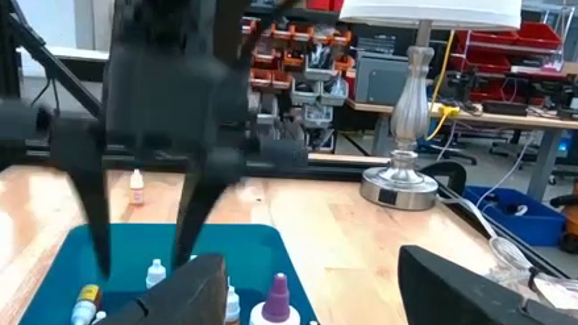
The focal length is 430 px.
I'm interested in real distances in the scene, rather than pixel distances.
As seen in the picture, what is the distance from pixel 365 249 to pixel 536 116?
2.431m

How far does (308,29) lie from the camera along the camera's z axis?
2.245 metres

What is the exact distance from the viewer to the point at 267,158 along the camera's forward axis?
25.1 centimetres

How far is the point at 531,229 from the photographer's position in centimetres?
250.0

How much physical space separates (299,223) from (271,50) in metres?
1.774

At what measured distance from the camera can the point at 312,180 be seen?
77.8 cm

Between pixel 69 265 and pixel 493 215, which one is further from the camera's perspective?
pixel 493 215

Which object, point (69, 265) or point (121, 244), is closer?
point (69, 265)

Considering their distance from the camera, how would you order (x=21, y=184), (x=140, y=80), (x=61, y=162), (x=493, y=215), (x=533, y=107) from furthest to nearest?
(x=533, y=107) → (x=493, y=215) → (x=21, y=184) → (x=61, y=162) → (x=140, y=80)

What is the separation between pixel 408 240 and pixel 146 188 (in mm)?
398

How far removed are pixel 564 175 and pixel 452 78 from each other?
1.365 meters

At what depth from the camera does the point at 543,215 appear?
2.599m

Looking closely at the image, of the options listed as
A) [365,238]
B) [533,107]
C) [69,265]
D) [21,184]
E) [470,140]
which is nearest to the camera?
[69,265]

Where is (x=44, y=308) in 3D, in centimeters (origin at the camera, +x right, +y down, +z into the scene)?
(-17.9, 10.7, 29.8)

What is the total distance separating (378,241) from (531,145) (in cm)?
366.1

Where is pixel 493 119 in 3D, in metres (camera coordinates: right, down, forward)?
(1.124, -0.236, 2.416)

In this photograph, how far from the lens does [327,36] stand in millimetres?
2263

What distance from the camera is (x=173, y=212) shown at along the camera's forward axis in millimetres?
584

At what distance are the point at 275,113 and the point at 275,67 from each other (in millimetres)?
241

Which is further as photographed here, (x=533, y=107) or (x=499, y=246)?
(x=533, y=107)

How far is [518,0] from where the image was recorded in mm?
565

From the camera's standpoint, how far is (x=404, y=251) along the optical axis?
103mm

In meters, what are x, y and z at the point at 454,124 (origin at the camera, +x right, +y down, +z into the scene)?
(0.941, -0.214, 2.486)
